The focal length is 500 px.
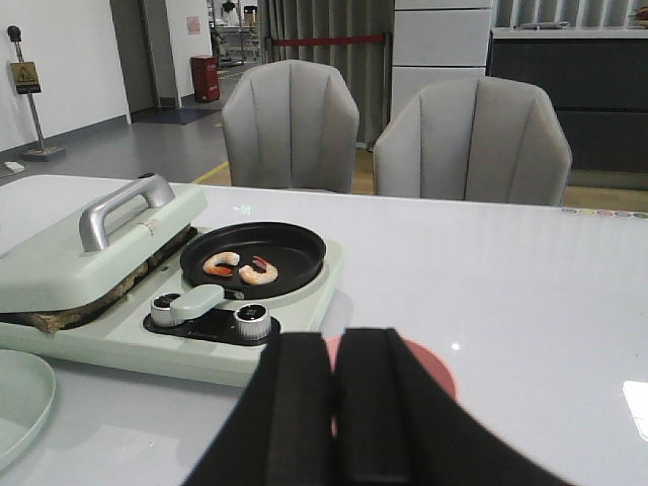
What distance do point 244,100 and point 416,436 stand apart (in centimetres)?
181.3

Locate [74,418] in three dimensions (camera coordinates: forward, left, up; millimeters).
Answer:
(446, 219, -166)

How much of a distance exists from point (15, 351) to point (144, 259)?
14.9 centimetres

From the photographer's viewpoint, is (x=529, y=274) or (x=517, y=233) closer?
(x=529, y=274)

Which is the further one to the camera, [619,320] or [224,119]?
[224,119]

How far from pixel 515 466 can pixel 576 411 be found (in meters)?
0.45

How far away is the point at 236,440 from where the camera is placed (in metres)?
0.07

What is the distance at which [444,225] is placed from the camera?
829 millimetres

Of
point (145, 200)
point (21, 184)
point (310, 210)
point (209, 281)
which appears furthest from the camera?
point (21, 184)

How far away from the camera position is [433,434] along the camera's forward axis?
73 mm

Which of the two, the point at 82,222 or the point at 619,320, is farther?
the point at 619,320

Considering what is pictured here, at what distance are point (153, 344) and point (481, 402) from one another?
0.982 ft

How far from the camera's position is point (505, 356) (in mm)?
512

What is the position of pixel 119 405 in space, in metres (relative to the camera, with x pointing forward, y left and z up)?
(0.460, 0.184, -0.160)

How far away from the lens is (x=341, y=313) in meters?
0.59

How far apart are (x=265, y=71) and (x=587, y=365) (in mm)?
1591

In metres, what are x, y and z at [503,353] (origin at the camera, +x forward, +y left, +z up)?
(0.518, -0.188, -0.127)

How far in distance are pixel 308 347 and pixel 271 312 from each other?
39.3 centimetres

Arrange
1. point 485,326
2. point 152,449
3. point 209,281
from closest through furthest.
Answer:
point 152,449 < point 209,281 < point 485,326

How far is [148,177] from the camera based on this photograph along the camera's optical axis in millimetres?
565

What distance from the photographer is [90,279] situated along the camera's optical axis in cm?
45.2

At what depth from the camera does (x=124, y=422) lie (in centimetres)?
44.1

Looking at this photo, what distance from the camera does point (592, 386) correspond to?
473mm
